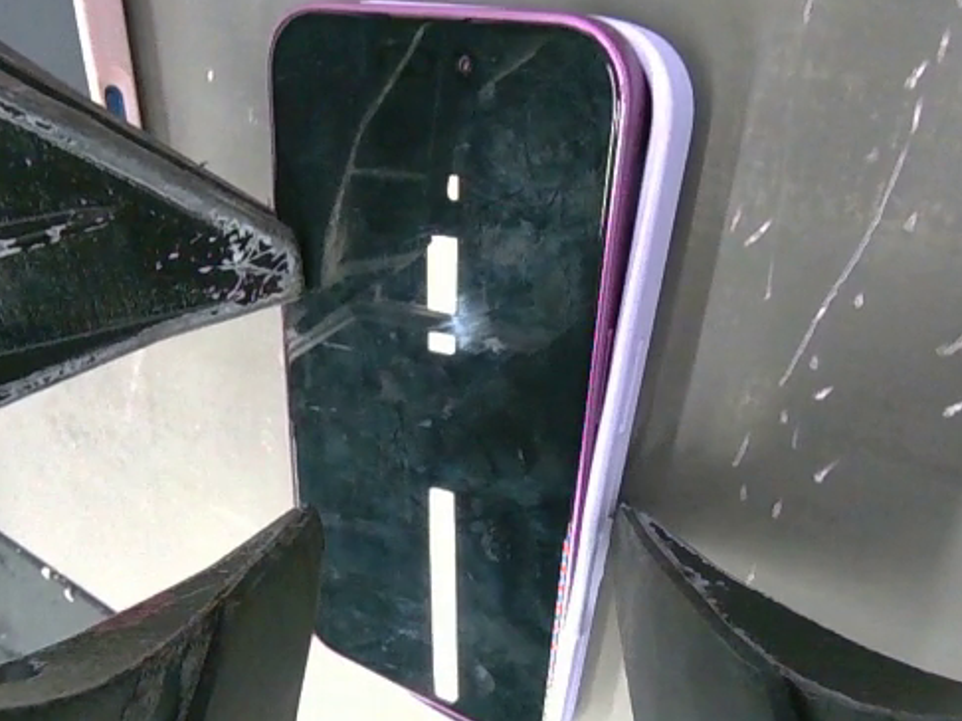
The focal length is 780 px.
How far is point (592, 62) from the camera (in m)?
0.12
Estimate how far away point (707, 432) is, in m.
0.14
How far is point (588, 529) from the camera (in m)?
0.14
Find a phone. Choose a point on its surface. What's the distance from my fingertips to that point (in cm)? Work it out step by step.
Where the fingertips would meet: pixel (467, 524), depth ~ 14.9 cm
Phone: pixel (458, 145), depth ~ 13.2 cm
Ahead = object depth - fingertip depth = 13.2 - 14.9 = -1.7 cm
Right of the fingertips ~ -0.1 cm
Down from the fingertips ~ -6.7 cm
Distance = sqrt(ahead**2 + right**2 + down**2) = sqrt((-1.7)**2 + (-0.1)**2 + (-6.7)**2) = 6.9 cm
